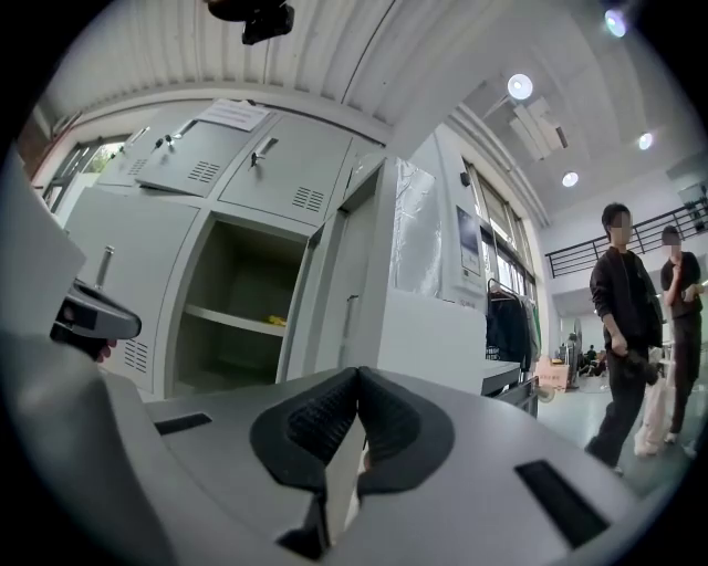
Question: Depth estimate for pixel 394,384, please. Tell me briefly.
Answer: Measured from the camera, pixel 394,384 is 8.7 cm away.

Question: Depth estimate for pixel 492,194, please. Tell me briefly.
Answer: Measured from the camera, pixel 492,194 is 319.6 cm away.

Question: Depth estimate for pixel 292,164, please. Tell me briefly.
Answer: Measured from the camera, pixel 292,164 is 38.6 cm away.

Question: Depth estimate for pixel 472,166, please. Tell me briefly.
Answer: Measured from the camera, pixel 472,166 is 286.1 cm away.

